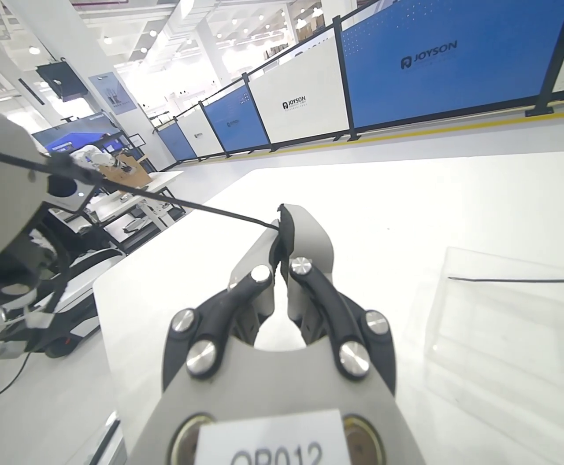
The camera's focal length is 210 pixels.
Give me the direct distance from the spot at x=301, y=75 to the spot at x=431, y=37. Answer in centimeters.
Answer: They're about 116 cm apart.
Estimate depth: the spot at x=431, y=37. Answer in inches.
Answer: Close to 59 in.
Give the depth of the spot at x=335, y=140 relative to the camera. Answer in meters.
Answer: Close to 2.43 m.
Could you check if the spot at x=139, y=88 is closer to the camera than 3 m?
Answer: no
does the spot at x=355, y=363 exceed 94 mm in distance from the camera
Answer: no
